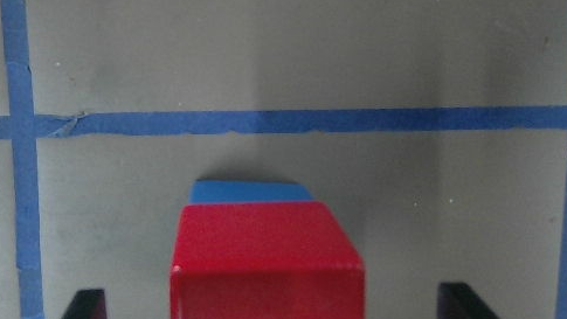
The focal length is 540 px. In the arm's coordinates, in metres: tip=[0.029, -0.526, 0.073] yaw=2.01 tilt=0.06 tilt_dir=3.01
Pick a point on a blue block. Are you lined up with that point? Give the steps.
Blue block: pixel (250, 193)
Where the gripper would land: (268, 297)
Error right in the picture: about 0.000 m
Error up in the picture: about 0.019 m
Picture right, in the arm's axes = (cos(yaw), sin(yaw)) = (cos(2.01), sin(2.01)) = (-0.425, 0.905)
Picture up, in the arm's axes = (-sin(yaw), cos(yaw)) = (-0.905, -0.425)
Move = error right * picture right + error up * picture up = 0.000 * (-0.425, 0.905) + 0.019 * (-0.905, -0.425) = (-0.017, -0.008) m
Target = tip + move = (0.029, -0.526) + (-0.017, -0.008) = (0.012, -0.534) m
Length of the move = sqrt((-0.017)^2 + (-0.008)^2) = 0.019 m
Lined up (within 0.02 m)? 0.019 < 0.02, so yes
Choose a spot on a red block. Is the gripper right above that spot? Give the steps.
Red block: pixel (268, 300)
Where the gripper would land: (268, 297)
Error right in the picture: about -0.002 m
Error up in the picture: about 0.008 m
Picture right, in the arm's axes = (cos(yaw), sin(yaw)) = (cos(2.01), sin(2.01)) = (-0.425, 0.905)
Picture up, in the arm's axes = (-sin(yaw), cos(yaw)) = (-0.905, -0.425)
Move = error right * picture right + error up * picture up = -0.002 * (-0.425, 0.905) + 0.008 * (-0.905, -0.425) = (-0.006, -0.005) m
Target = tip + move = (0.029, -0.526) + (-0.006, -0.005) = (0.023, -0.531) m
Length of the move = sqrt((-0.006)^2 + (-0.005)^2) = 0.008 m
Lined up (within 0.02 m)? 0.008 < 0.02, so yes
